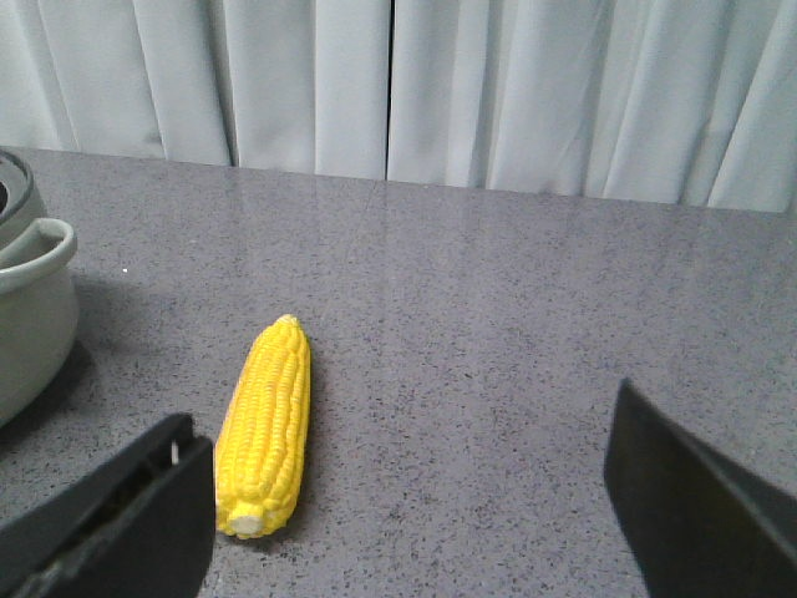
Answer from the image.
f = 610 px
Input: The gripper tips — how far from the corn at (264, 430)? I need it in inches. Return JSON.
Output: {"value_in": 9.4}
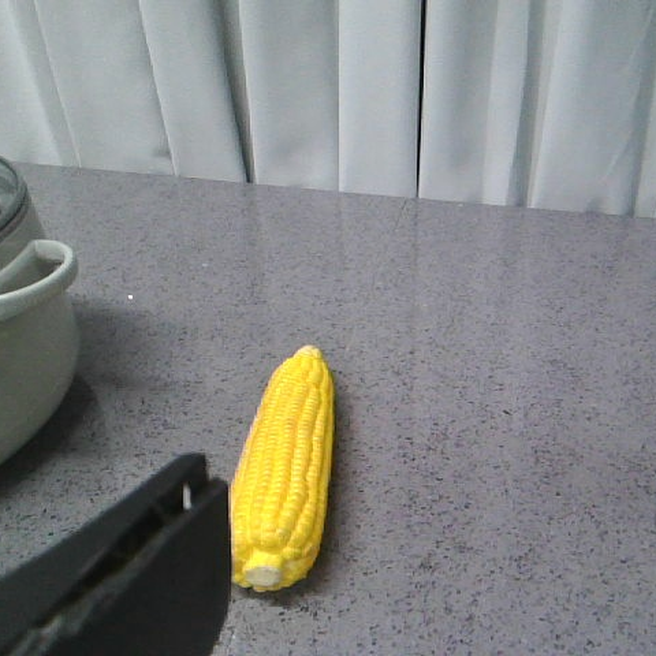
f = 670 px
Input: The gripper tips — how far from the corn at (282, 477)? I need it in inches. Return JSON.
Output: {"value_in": 9.3}
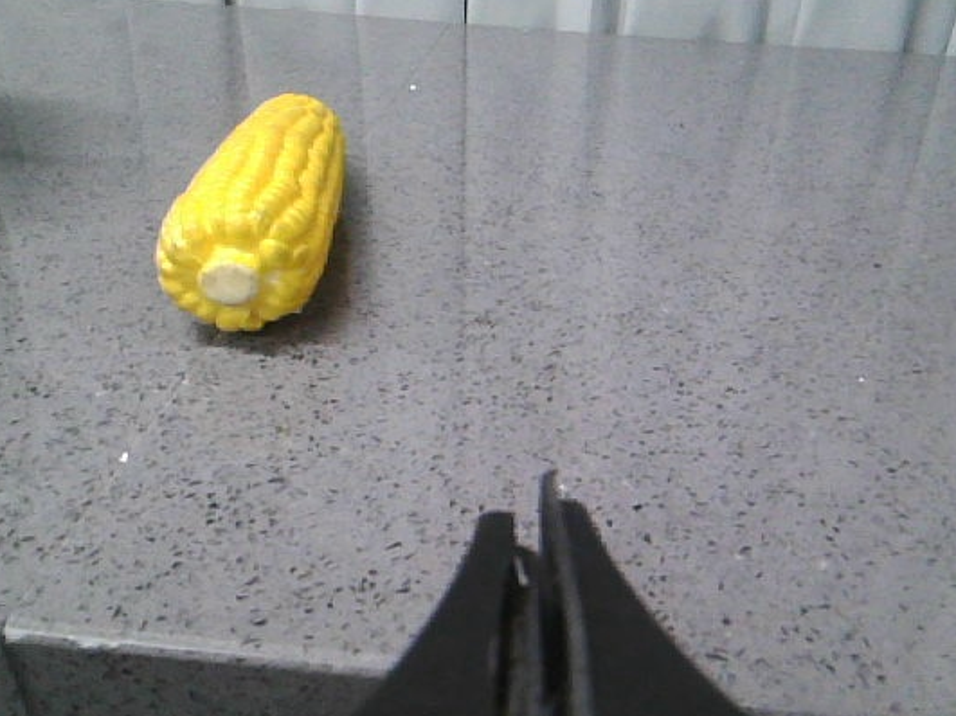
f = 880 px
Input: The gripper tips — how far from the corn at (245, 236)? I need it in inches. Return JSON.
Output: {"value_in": 7.2}
